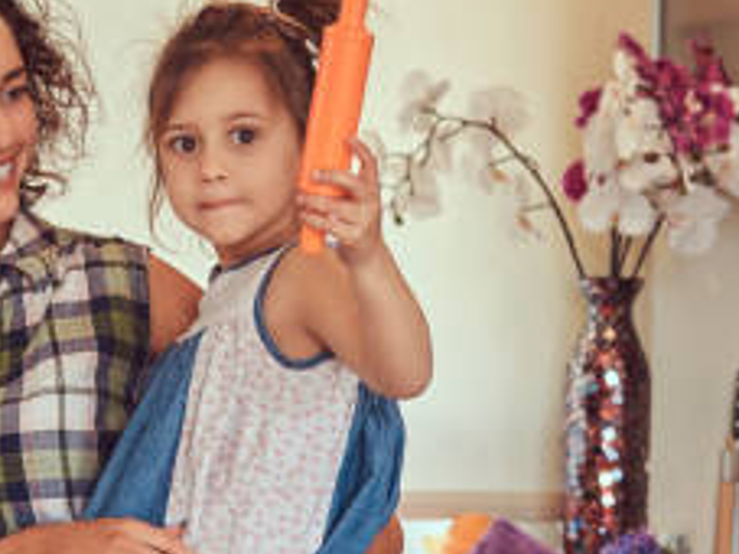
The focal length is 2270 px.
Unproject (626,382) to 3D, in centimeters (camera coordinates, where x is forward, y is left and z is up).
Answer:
(343, -38, -16)

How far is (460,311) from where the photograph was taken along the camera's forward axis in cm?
373

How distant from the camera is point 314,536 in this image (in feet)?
6.15

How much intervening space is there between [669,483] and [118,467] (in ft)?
6.82

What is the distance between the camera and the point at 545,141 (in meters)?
3.83

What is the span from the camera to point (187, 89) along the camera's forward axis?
199cm

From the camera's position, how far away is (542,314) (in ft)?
12.5

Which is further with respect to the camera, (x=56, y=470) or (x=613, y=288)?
(x=613, y=288)

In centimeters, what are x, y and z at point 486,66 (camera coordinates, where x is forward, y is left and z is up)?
(380, -19, 35)

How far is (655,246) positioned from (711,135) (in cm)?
57

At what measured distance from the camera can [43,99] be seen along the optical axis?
2.03 metres

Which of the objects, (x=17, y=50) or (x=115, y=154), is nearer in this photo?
(x=17, y=50)

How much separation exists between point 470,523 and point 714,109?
0.70m

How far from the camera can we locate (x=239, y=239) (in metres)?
1.96

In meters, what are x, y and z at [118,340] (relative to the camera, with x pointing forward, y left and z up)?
(1.97, 0.22, -0.05)

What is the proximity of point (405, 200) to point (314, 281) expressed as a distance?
5.11ft

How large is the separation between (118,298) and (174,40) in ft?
0.79

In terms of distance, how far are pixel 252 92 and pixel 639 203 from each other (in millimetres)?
1435

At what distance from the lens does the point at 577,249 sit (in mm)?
3813

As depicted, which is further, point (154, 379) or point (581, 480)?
point (581, 480)

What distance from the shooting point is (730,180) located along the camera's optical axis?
333 centimetres
